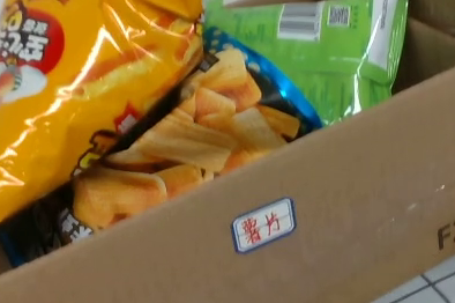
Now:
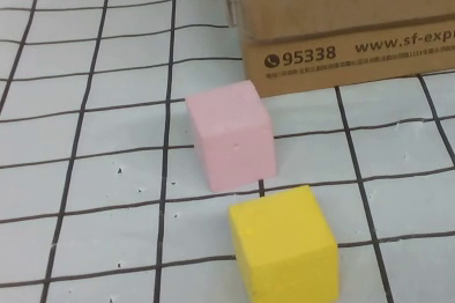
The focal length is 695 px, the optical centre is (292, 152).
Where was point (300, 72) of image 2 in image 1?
out of view
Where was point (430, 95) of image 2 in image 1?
out of view
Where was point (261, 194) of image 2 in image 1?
out of view
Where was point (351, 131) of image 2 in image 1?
out of view
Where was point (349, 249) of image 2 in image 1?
out of view
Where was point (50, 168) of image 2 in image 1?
out of view
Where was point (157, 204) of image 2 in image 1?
out of view
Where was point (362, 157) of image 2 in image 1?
out of view
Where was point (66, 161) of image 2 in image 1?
out of view
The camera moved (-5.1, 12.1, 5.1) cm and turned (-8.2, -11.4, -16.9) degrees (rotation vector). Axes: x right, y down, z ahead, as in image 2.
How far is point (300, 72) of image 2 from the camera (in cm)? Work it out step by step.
In image 1: out of view, so can't triangulate
Estimated depth ≈ 38.7 cm
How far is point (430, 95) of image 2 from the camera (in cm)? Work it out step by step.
In image 1: out of view, so can't triangulate
Estimated depth ≈ 38.9 cm
